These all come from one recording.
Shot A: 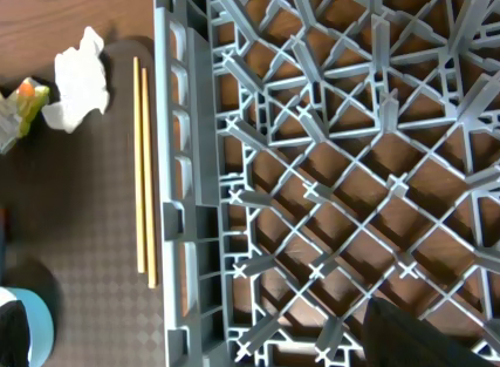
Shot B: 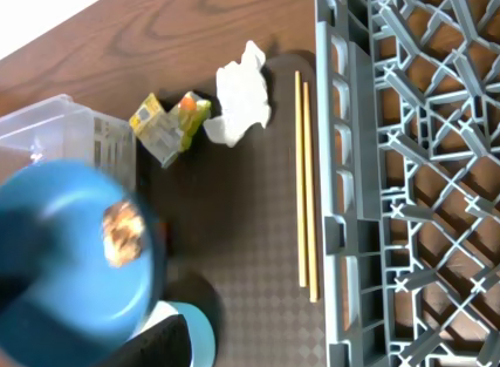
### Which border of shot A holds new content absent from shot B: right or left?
right

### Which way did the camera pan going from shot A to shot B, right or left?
left

